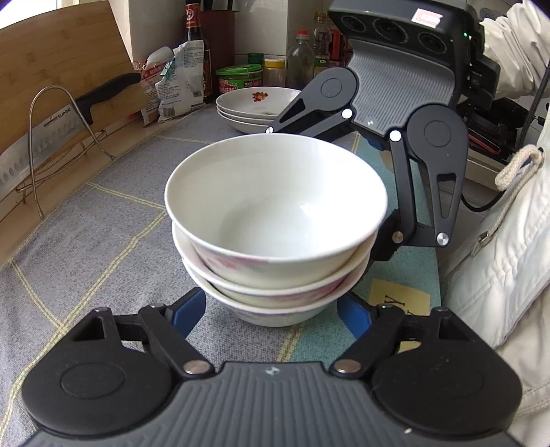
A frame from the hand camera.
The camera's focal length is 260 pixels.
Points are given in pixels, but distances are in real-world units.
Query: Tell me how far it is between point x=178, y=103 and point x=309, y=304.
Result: 0.480 metres
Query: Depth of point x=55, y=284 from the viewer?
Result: 0.167 metres
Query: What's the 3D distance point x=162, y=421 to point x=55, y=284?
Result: 0.218 metres
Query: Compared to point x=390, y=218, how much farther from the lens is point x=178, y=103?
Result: 0.292 metres
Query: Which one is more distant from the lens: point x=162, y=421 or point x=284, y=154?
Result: point x=284, y=154
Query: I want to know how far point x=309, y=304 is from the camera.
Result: 0.104 metres
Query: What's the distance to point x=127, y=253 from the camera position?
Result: 0.200 metres
